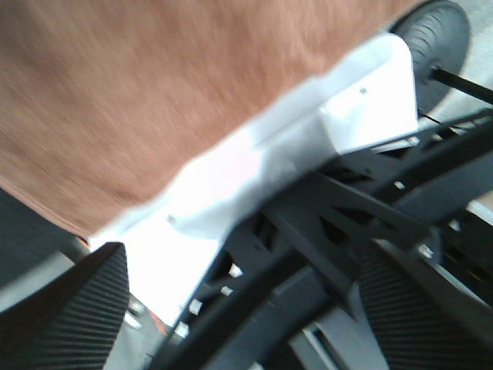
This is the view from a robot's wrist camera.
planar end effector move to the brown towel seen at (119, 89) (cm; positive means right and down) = -5.5, -4.5
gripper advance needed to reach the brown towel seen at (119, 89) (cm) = 7.0
